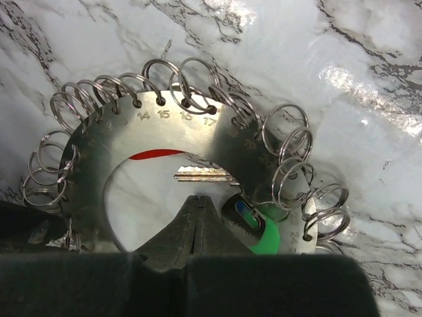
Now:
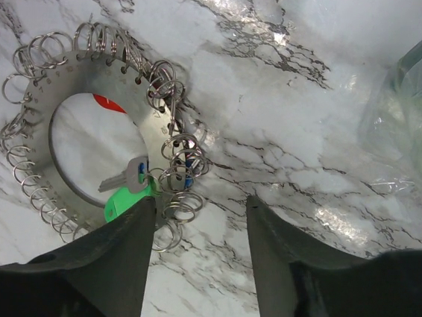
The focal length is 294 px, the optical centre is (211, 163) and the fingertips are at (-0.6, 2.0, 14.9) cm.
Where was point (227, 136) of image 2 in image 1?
[356, 209]
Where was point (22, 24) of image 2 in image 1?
[54, 49]
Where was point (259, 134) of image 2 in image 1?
[402, 209]
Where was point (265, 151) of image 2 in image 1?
[406, 229]
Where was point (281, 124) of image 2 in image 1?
out of view
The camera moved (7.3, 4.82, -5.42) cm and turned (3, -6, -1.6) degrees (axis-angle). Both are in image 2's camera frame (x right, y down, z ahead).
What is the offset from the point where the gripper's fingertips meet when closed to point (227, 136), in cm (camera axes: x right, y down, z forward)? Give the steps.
Same point in image 1: (356, 209)
Lens distortion: small
Without the rotation = (356, 209) rotated by (-3, 6, 1.6) degrees = (397, 233)
Disparity in x = 397 - 227 = 170 px
Pixels from centre = 397 - 211 = 186 px
Depth = (focal length * move right - pixels from centre * move ahead) / disparity = (294 * 7.3 - 186 * (-5.42)) / 170 = (2146.2 - (-1008.12)) / 170 = 3154.32 / 170 = 18.6 cm
Right of the camera = (x - centre x) * depth / focal length = (227 - 211) * 18.6 / 294 = 1.0 cm
Down from the camera = (y - centre y) * depth / focal length = (136 - 163) * 18.6 / 294 = -1.7 cm
From the fingertips = (right, down, depth) - fingertips = (1.0, -1.7, 18.6) - (-0.6, 2.0, 14.9) = (1.6, -3.7, 3.7) cm
Would closing now pinch that exact spot? no
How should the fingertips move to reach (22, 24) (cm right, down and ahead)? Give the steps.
Same point in image 1: (54, 49)
Lens distortion: small
Without the rotation = (54, 49) rotated by (-3, 6, 1.6) degrees = (97, 68)
Disparity in x = 97 - 22 = 75 px
Pixels from centre = 97 - 211 = -114 px
Depth = (focal length * move right - pixels from centre * move ahead) / disparity = (294 * 7.3 - (-114) * (-5.42)) / 75 = (2146.2 - 617.88) / 75 = 1528.32 / 75 = 20.4 cm
Right of the camera ≈ -13.3 cm
Down from the camera ≈ -9.8 cm
From the fingertips = (right, down, depth) - fingertips = (-13.3, -9.8, 20.4) - (-0.6, 2.0, 14.9) = (-12.7, -11.8, 5.5) cm
Would closing now pinch that exact spot? no
